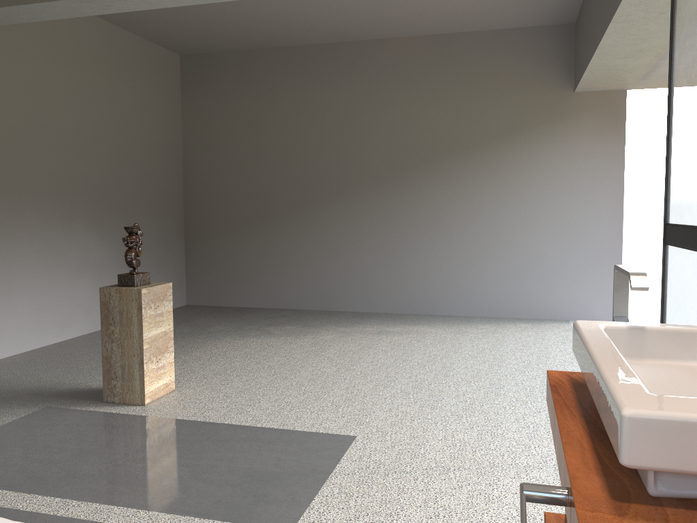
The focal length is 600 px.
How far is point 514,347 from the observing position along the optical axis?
5.02m

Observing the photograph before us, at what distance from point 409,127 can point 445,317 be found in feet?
6.82

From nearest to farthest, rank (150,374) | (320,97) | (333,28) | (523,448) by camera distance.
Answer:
1. (523,448)
2. (150,374)
3. (333,28)
4. (320,97)

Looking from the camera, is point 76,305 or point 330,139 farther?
point 330,139

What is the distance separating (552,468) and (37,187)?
14.8 feet

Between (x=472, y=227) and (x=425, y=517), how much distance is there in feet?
14.7

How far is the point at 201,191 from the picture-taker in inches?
285

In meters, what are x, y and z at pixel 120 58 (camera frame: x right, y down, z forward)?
(-2.31, -2.00, 6.11)

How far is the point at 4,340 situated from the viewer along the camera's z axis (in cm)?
476

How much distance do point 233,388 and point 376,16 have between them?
3.80 metres

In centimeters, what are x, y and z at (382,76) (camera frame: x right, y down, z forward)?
(37, -195, 657)

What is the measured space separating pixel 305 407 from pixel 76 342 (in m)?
2.78

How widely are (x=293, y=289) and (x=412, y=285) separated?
54.8 inches

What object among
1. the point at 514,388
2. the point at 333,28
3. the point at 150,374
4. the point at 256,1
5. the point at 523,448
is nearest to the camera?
the point at 523,448

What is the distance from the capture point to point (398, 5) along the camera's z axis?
5.48 metres

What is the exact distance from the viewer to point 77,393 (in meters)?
3.82

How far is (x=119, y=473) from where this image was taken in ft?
8.68

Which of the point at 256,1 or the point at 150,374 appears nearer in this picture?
the point at 150,374

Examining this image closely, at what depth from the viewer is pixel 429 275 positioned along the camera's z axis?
6598 millimetres

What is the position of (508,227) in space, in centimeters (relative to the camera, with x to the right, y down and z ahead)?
(168, -30, 634)

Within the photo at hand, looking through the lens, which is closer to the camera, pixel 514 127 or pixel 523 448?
pixel 523 448

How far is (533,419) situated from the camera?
3.30 meters

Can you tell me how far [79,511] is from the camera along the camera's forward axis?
7.59 feet
